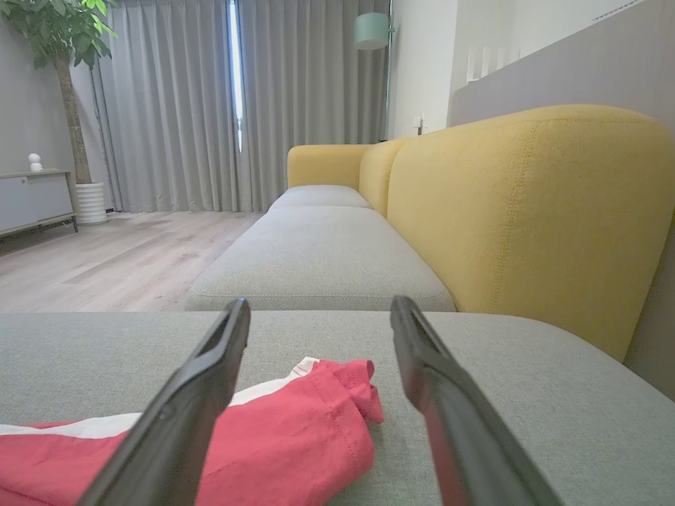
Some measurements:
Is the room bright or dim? Bright, with soft, even light.
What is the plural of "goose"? It's "geese".
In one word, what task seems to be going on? Tidying
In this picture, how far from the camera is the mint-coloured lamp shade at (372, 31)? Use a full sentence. The depth of the mint-coloured lamp shade at (372, 31) is 2.94 m.
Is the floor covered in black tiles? No, it's pale wood-look flooring.
